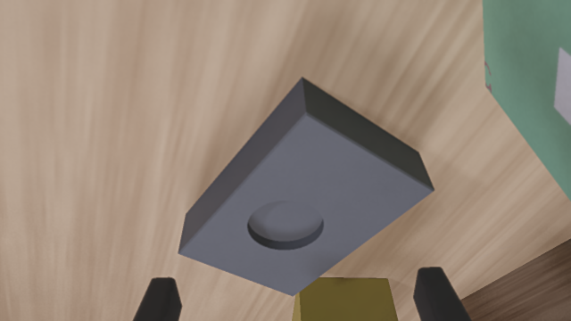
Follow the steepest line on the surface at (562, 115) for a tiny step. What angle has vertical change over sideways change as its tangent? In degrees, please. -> 90
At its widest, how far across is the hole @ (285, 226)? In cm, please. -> 2.5
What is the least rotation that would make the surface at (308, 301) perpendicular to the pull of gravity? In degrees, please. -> 90
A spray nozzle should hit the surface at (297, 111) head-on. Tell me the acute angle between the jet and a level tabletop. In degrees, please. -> 0
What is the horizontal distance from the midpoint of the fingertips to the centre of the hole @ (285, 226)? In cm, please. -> 0.9
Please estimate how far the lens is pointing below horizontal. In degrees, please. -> 49
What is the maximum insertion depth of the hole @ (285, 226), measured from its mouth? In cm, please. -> 0.4
